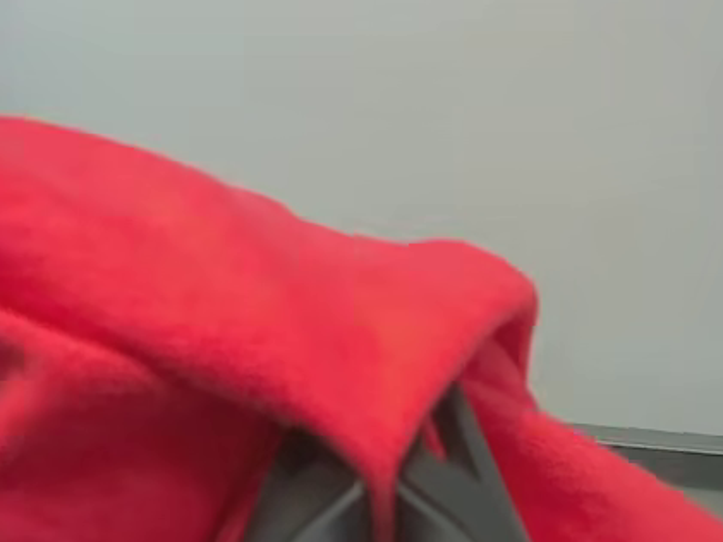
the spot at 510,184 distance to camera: 0.615 m.
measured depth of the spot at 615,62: 0.548 m.
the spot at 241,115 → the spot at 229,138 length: 0.023 m.
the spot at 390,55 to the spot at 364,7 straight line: 0.037 m.
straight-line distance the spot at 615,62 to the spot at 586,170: 0.079 m.
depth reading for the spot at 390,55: 0.592 m.
